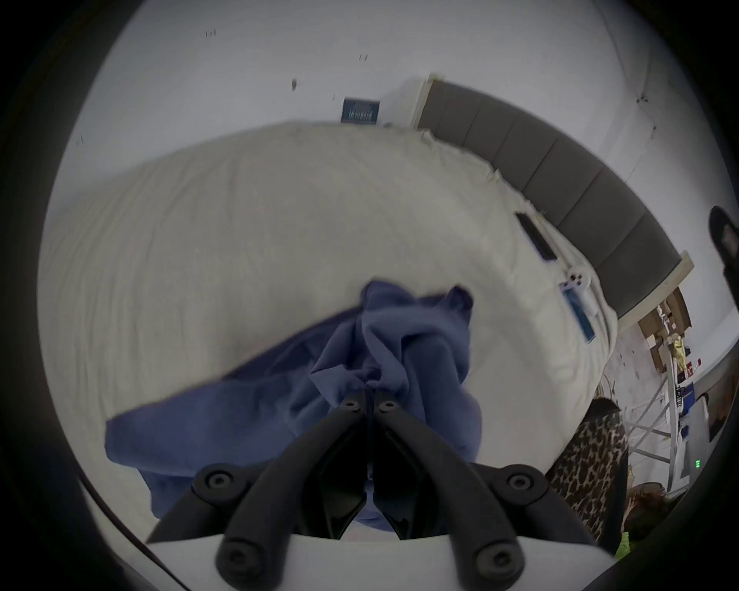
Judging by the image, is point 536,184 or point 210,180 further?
point 536,184

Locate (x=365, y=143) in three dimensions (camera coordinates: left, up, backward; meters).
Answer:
(0.015, 0.457, -0.551)

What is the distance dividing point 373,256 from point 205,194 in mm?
344

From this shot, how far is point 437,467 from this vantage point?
50 mm

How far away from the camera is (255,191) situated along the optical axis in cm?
32.7

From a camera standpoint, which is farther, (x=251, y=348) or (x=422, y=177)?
(x=422, y=177)

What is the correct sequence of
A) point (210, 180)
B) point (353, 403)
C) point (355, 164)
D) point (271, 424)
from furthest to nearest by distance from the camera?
point (355, 164) → point (210, 180) → point (271, 424) → point (353, 403)

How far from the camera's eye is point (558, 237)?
1.451ft

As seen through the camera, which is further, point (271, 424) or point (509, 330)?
point (509, 330)

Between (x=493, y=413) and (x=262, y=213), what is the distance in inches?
16.50

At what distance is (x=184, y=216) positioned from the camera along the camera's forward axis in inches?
10.42

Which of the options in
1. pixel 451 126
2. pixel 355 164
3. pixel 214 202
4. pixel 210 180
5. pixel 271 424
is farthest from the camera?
pixel 451 126

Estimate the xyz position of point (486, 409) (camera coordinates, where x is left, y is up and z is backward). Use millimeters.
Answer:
(-134, -130, -207)

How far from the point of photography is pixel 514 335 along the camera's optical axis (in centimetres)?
27.1

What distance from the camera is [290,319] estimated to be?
0.716ft

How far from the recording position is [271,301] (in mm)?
224

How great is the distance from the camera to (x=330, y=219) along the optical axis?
315mm

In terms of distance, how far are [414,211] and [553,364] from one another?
0.359m

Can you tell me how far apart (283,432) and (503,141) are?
883 mm

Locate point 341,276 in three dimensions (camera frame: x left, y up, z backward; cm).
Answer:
(3.4, 2.4, -26.2)

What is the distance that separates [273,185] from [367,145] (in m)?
0.359

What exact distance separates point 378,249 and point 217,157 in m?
0.526

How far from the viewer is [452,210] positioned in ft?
1.327
